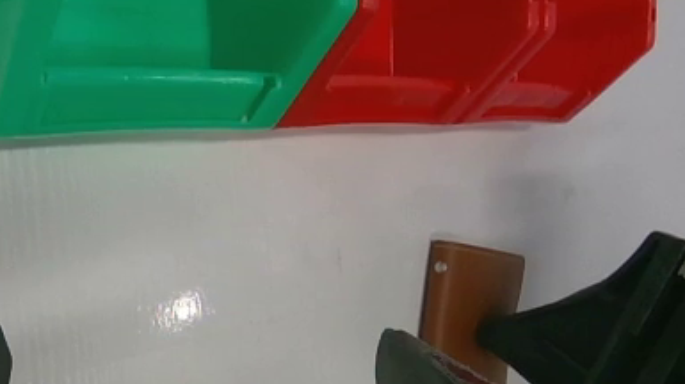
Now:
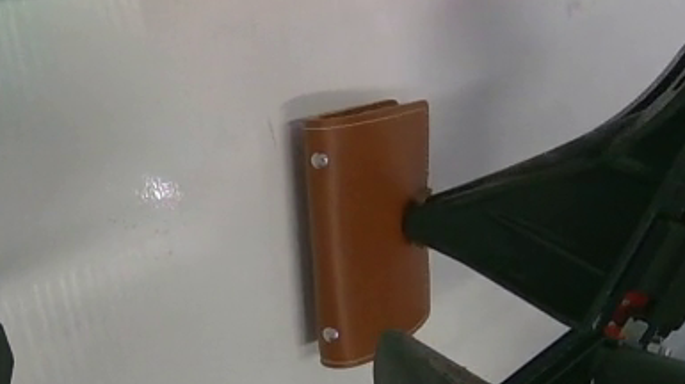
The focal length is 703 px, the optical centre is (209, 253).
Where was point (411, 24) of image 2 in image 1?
[447, 192]
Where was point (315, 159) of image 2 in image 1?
moved
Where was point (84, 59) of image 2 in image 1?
[221, 189]
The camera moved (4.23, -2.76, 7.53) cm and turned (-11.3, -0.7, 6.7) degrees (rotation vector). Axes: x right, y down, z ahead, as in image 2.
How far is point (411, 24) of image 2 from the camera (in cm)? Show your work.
Match in image 1: (447, 192)
Lens distortion: small
With the camera's turn undone = (447, 192) rotated by (11.3, 0.7, -6.7) degrees = (449, 18)
Parallax in x = 449 - 411 = 38 px
Pixels from centre = 449 - 209 = 240 px
Depth = (focal length * move right - pixels from centre * move ahead) / parallax = (703 * 4.23 - 240 * 7.53) / 38 = (2973.69 - 1807.2) / 38 = 1166.49 / 38 = 30.7 cm
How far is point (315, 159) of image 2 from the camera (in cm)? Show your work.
Match in image 1: it moved, so can't triangulate
Estimated depth: about 27.4 cm
